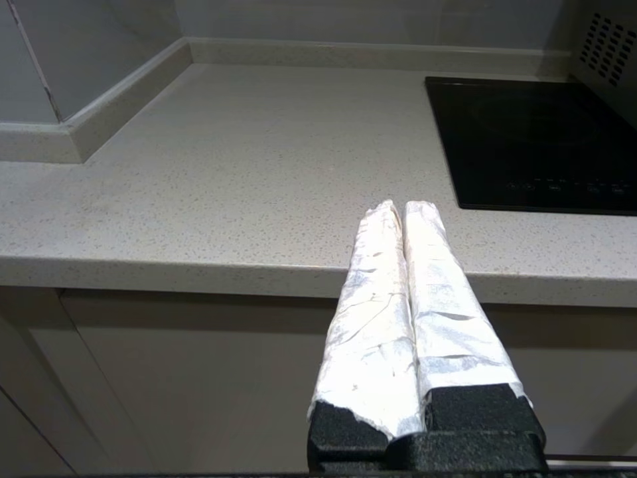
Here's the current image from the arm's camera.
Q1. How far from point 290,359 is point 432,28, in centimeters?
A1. 67.0 centimeters.

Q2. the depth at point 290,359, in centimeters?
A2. 50.1 centimeters.

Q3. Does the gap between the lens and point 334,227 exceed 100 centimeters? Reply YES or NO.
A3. NO.

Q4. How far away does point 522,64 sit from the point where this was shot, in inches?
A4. 31.6 inches.

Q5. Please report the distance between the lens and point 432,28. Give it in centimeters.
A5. 80.8 centimeters.

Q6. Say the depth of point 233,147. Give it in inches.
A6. 22.9 inches.

